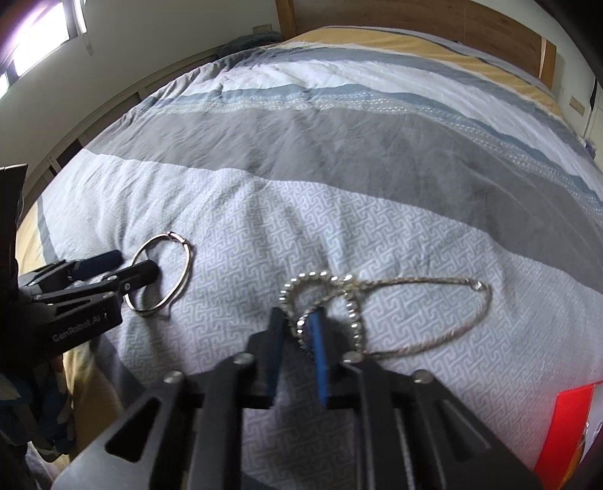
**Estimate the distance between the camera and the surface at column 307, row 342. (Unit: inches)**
roughly 4.1 inches

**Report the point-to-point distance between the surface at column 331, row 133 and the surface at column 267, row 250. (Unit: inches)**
roughly 5.8 inches

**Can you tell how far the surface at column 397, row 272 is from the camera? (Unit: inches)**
roughly 4.6 inches

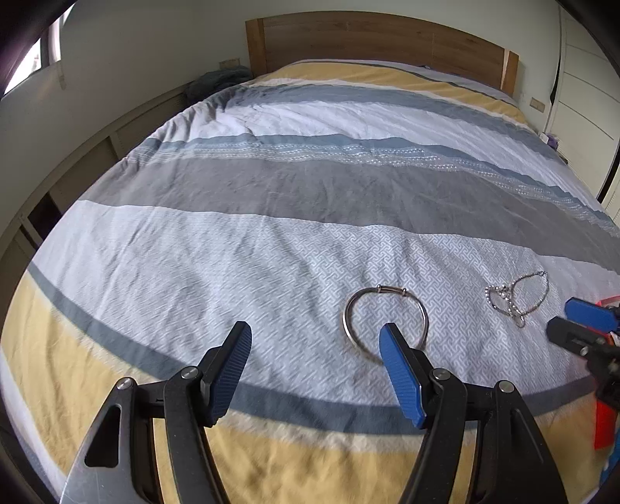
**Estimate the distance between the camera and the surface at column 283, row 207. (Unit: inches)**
roughly 11.1 inches

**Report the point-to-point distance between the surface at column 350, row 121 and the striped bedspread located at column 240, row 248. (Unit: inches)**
roughly 16.5 inches

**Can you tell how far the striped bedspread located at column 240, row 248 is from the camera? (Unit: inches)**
roughly 9.4 inches

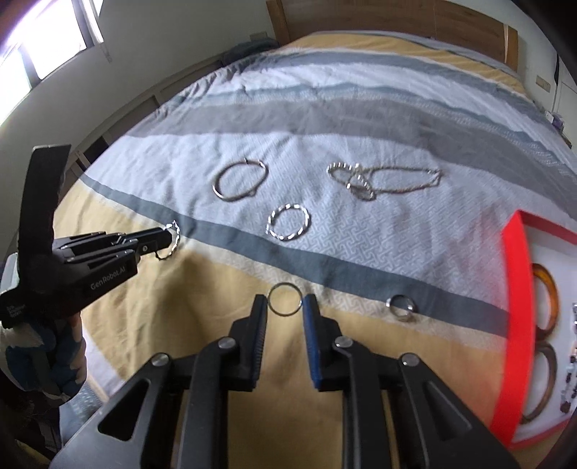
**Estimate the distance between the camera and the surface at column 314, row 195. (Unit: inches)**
roughly 8.4 inches

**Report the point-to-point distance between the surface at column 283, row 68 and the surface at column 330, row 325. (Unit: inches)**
roughly 35.0 inches

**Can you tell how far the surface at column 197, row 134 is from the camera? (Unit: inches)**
roughly 15.1 inches

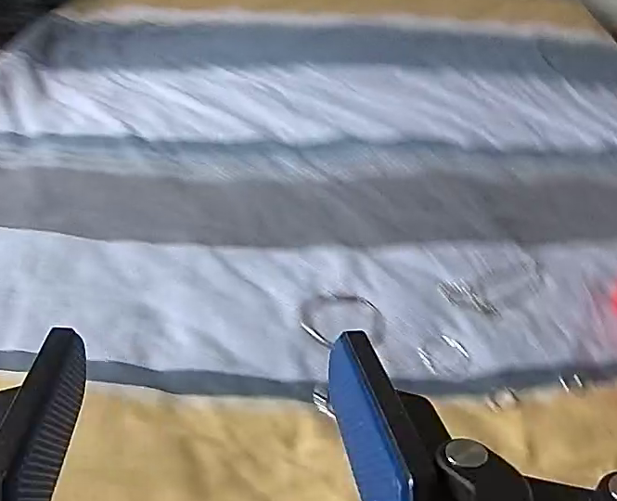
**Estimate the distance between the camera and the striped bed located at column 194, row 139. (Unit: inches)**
roughly 31.9 inches

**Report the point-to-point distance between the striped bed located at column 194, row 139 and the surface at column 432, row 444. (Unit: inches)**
roughly 30.3 inches

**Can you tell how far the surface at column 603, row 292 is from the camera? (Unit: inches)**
roughly 22.3 inches

